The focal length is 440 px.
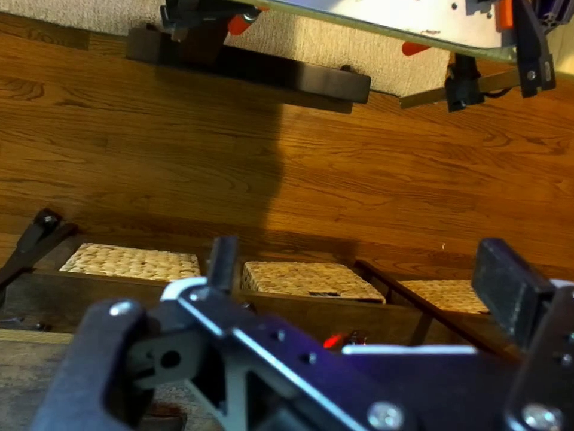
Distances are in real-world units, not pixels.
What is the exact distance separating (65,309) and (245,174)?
65.0cm

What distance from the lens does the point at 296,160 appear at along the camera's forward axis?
1.354 meters

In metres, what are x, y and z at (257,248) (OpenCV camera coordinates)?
(-0.094, 0.104, 1.377)

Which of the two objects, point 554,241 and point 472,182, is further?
point 554,241

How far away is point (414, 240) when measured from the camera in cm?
150.4

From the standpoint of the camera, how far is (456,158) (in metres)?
1.487

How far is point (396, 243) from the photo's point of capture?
4.887 ft

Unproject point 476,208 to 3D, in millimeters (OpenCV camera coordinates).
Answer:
(659, -24, 1541)

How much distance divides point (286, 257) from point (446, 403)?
132.6cm

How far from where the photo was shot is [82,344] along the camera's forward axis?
3.68 inches

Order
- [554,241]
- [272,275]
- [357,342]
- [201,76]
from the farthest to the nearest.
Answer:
[554,241]
[201,76]
[272,275]
[357,342]

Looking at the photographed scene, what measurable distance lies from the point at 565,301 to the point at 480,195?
1546 millimetres

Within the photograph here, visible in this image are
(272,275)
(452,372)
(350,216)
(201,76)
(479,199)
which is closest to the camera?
(452,372)

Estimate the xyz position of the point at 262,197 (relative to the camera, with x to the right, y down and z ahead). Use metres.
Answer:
(-0.075, -0.056, 1.351)

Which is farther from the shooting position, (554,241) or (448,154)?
(554,241)

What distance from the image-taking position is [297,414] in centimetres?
7.9

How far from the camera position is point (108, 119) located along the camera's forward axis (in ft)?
3.961

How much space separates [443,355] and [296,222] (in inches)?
50.98

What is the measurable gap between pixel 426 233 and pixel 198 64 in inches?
36.17

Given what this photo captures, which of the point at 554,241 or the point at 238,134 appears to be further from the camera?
the point at 554,241

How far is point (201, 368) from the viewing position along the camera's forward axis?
0.117 metres

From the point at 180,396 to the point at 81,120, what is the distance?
2.973ft

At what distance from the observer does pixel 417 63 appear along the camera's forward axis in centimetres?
135.6
